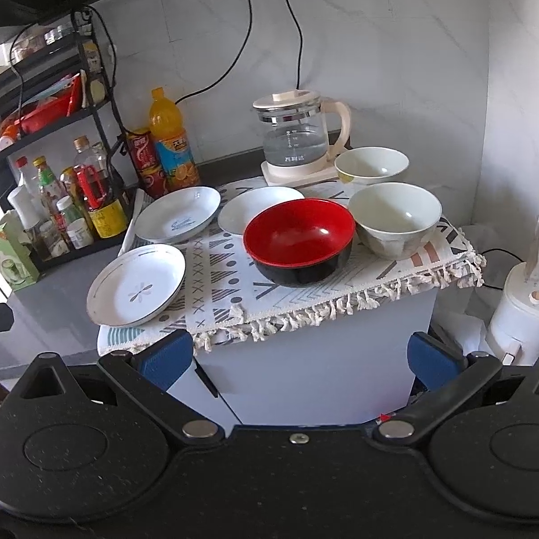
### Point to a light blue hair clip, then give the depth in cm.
I can't spot any light blue hair clip.

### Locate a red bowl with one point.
(300, 240)

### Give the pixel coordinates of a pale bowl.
(396, 219)

